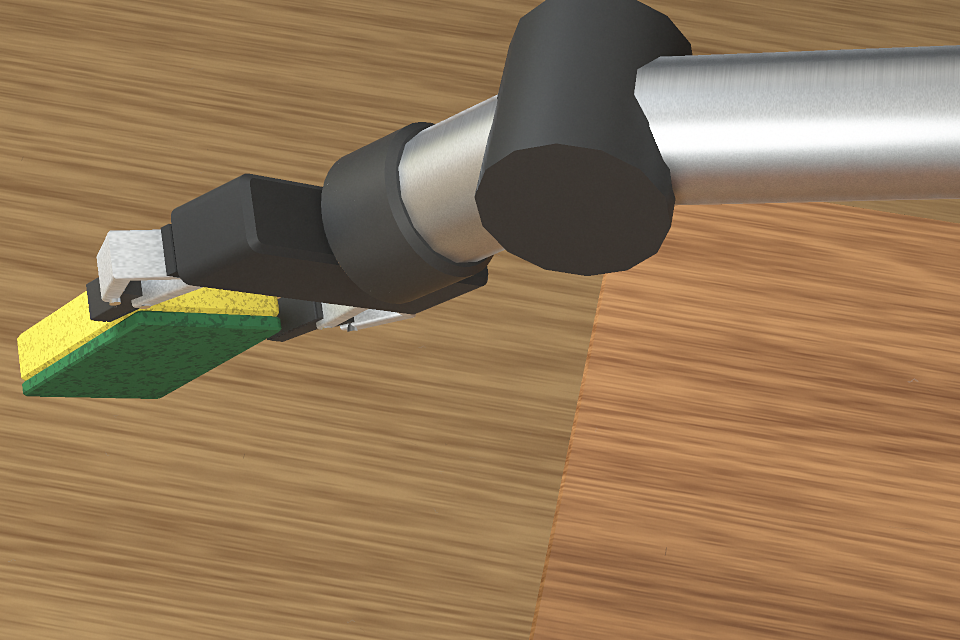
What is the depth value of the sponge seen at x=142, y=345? approximately 0.99 m
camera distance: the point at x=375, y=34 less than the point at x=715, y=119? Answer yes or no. no
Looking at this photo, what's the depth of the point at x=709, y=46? approximately 2.41 m
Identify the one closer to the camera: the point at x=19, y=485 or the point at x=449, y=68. the point at x=19, y=485
